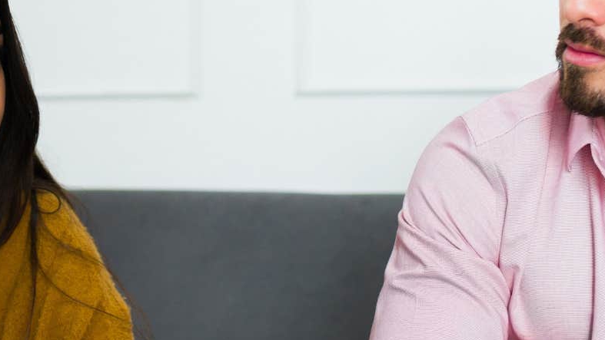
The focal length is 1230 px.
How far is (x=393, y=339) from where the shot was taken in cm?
143

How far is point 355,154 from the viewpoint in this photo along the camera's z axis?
2.38 meters

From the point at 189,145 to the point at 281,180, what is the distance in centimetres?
20

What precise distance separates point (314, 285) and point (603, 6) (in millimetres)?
758

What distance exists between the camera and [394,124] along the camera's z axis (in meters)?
2.36

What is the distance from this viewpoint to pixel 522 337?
151cm

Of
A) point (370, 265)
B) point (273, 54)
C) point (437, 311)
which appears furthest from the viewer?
point (273, 54)

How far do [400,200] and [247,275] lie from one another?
287mm

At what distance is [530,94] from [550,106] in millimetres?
38

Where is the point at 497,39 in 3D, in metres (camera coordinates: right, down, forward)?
(0.36, -0.24, 2.31)

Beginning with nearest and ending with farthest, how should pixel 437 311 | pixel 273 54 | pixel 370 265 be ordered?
1. pixel 437 311
2. pixel 370 265
3. pixel 273 54

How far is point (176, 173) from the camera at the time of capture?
2.46 meters

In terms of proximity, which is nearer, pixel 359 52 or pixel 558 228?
pixel 558 228

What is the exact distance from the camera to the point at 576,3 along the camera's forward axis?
1.50 m

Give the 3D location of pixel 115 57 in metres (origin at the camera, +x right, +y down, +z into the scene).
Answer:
(-0.38, -0.23, 2.48)

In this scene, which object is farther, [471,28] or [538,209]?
[471,28]

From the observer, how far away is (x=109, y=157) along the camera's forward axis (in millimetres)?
2486

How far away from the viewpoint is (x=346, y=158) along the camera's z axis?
7.82 ft

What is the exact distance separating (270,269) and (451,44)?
584 millimetres

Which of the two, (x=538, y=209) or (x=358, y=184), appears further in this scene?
(x=358, y=184)

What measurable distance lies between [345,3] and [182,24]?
12.9 inches

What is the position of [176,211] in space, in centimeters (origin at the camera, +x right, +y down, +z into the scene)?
(-22, 7, 215)

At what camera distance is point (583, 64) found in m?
1.50
